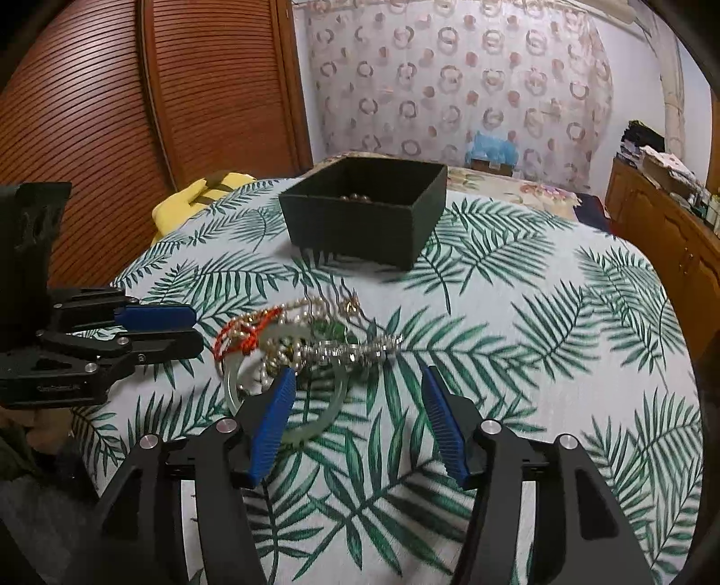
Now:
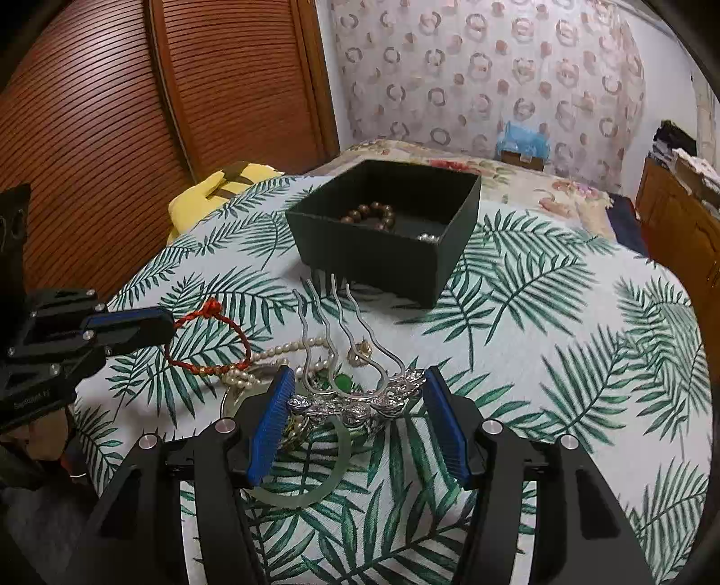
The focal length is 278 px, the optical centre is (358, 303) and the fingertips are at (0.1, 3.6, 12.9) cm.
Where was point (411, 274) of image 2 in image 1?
[390, 239]
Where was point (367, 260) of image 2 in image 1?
[351, 231]
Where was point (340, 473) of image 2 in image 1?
[338, 405]
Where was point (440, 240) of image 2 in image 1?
[414, 206]
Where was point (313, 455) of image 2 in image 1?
[312, 392]
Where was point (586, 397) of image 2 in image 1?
[557, 334]
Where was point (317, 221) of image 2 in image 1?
[306, 200]
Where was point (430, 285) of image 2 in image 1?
[408, 247]
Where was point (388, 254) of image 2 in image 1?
[369, 223]
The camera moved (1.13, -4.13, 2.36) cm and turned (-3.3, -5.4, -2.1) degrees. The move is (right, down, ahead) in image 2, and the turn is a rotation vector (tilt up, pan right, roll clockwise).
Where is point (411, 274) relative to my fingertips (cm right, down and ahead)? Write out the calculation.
Same point in image 1: (390, 239)
Lens distortion: small
With the camera's turn undone = (390, 239) rotated by (3.3, 5.4, 2.1) degrees = (420, 222)
Disparity in y = 222 - 274 = -52 px
Pixels from centre = 222 - 303 = -81 px
Depth = (focal length * move down - pixels from centre * move ahead) / disparity = (278 * (-4.13) - (-81) * 2.36) / (-52) = (-1148.14 - (-191.16)) / (-52) = -956.98 / (-52) = 18.4 cm
Right of the camera = (x - centre x) * depth / focal length = (411 - 358) * 18.4 / 278 = 3.5 cm
Down from the camera = (y - centre y) * depth / focal length = (274 - 303) * 18.4 / 278 = -1.9 cm
From the fingertips = (right, down, depth) - fingertips = (3.5, -1.9, 18.4) - (0.1, 3.6, 12.9) = (3.4, -5.5, 5.5) cm
Between the fingers? no
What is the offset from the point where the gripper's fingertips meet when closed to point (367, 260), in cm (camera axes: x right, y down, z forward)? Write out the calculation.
Same point in image 1: (351, 231)
Lens distortion: small
With the camera's turn undone = (351, 231) rotated by (3.3, 5.4, 2.1) degrees = (380, 214)
Disparity in y = 214 - 260 = -46 px
Pixels from centre = 214 - 303 = -89 px
Depth = (focal length * move down - pixels from centre * move ahead) / disparity = (278 * (-4.13) - (-89) * 2.36) / (-46) = (-1148.14 - (-210.04)) / (-46) = -938.1 / (-46) = 20.4 cm
Right of the camera = (x - centre x) * depth / focal length = (367 - 358) * 20.4 / 278 = 0.7 cm
Down from the camera = (y - centre y) * depth / focal length = (260 - 303) * 20.4 / 278 = -3.2 cm
From the fingertips = (right, down, depth) - fingertips = (0.7, -3.2, 20.4) - (0.1, 3.6, 12.9) = (0.6, -6.8, 7.5) cm
Between the fingers? no
